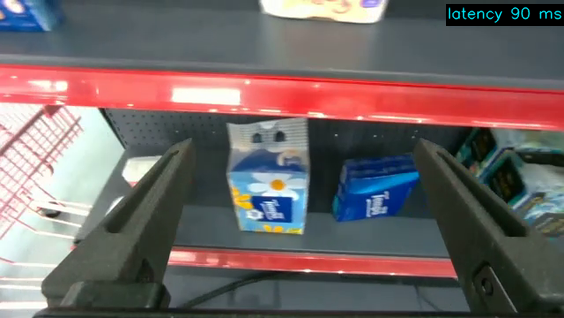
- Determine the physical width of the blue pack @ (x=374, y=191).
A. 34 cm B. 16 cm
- B.
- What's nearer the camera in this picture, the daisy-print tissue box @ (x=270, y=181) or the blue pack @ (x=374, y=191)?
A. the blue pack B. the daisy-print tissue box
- B.
